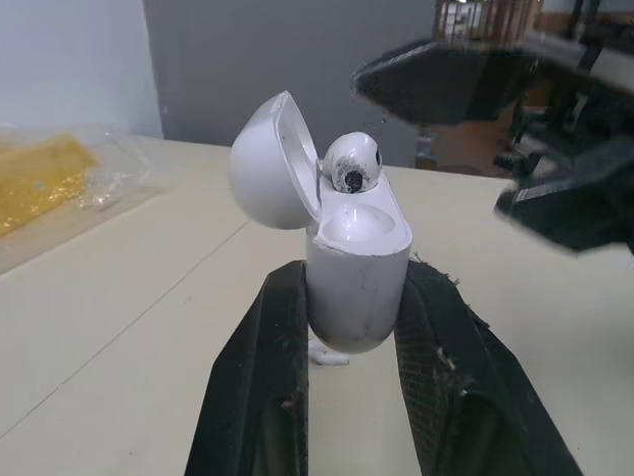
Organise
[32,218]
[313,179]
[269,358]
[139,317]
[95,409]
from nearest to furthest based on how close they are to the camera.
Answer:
[269,358] → [313,179] → [95,409] → [139,317] → [32,218]

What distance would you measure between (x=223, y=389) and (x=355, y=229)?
3.6cm

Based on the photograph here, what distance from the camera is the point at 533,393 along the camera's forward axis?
6.1 cm

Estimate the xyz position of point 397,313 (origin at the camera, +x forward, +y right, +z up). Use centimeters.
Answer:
(8.1, 1.6, -1.5)

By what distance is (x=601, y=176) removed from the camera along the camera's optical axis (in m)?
0.095

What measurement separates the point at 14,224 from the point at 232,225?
0.721ft

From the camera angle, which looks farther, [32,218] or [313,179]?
[32,218]

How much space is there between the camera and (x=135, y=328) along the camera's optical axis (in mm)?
289

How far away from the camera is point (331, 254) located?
74 millimetres

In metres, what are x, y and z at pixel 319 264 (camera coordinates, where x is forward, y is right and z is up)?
(0.077, 0.000, -0.005)

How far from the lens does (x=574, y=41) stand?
0.125 m

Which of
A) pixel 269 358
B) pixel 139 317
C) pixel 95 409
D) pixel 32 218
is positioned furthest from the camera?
pixel 32 218

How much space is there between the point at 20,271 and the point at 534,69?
1.350 feet

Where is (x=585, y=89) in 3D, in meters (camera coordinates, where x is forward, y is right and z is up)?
(0.123, 0.084, 0.046)

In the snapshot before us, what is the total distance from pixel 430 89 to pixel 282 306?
0.296 feet

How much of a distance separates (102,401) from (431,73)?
0.243 m

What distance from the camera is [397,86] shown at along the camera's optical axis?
0.406 feet

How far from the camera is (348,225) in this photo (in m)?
0.077

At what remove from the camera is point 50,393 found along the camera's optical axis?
0.237 metres

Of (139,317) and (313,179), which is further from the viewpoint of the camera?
(139,317)

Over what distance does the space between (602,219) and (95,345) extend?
0.963ft

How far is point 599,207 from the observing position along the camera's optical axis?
0.327 feet

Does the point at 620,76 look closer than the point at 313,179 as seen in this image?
No
